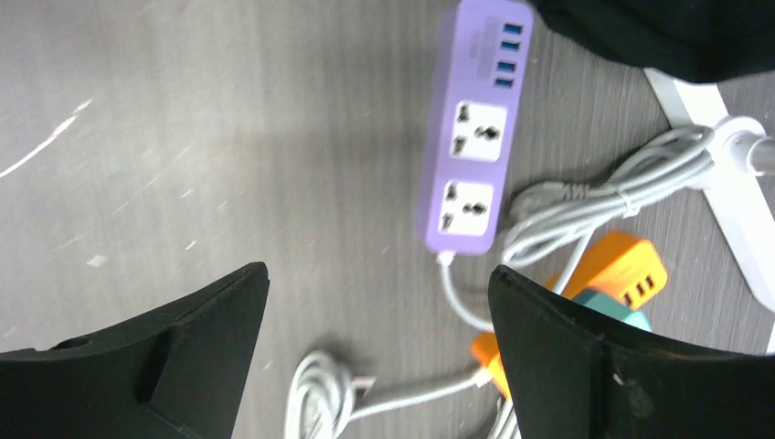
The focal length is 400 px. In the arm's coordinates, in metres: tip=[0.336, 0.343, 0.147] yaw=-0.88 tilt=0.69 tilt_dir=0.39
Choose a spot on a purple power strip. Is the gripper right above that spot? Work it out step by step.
Purple power strip: at (485, 25)
Spot straight below the gripper: (332, 210)
Offset right in the image ≈ 0.089 m
Offset up in the image ≈ 0.114 m
Image right, in the arm's axes = (cos(yaw), sin(yaw)) = (cos(-0.88), sin(-0.88)) = (0.637, -0.771)
Image up, in the arm's axes = (-sin(yaw), cos(yaw)) = (0.771, 0.637)
Move = offset right * image right + offset up * image up = 0.089 * (0.637, -0.771) + 0.114 * (0.771, 0.637) = (0.145, 0.004) m
New position = tip + move = (0.336, 0.343) + (0.145, 0.004) = (0.481, 0.347) m
Distance to move = sqrt(0.145^2 + 0.004^2) = 0.145 m
Lined up (within 0.02 m)? 0.145 >= 0.02, so no
